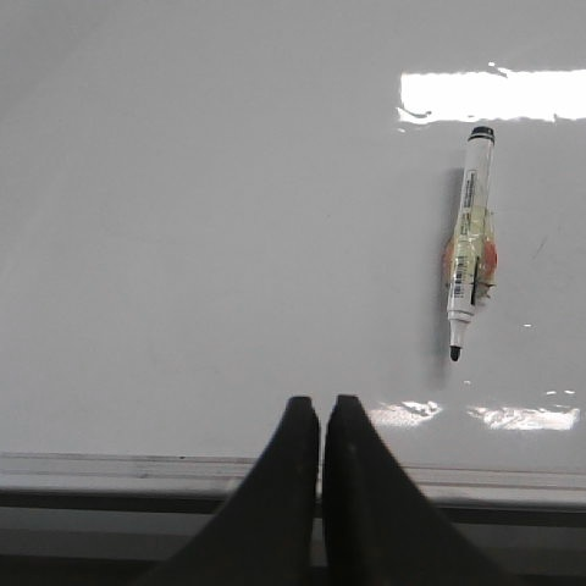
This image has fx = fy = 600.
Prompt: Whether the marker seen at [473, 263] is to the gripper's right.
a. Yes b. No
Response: a

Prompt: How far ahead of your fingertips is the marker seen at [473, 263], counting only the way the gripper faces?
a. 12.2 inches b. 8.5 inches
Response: b

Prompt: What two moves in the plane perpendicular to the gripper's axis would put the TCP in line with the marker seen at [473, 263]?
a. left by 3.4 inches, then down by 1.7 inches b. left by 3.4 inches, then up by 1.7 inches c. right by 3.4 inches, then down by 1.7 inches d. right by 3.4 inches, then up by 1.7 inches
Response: c

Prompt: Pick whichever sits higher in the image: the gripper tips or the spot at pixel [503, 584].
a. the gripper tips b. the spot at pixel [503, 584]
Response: a

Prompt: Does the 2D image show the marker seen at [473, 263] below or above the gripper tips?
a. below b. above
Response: b

